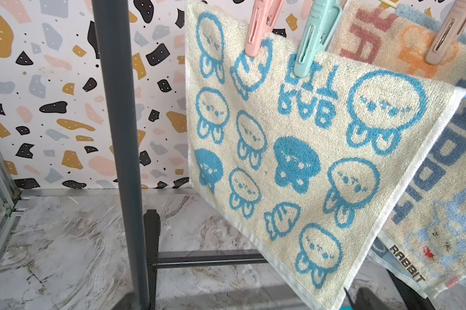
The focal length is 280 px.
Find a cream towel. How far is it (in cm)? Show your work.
Position in the image: (282, 168)
Edges: (186, 82), (394, 204)
Size in pixels = √((394 - 186)² + (204 - 82)²) = 241 px
Real size ≈ 25.4 cm
Depth = focal length × real size / size in pixels = 280 × 25.4 / 241 = 29.5 cm
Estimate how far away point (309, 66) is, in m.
0.23
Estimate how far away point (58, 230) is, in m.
0.58
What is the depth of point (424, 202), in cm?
30.5
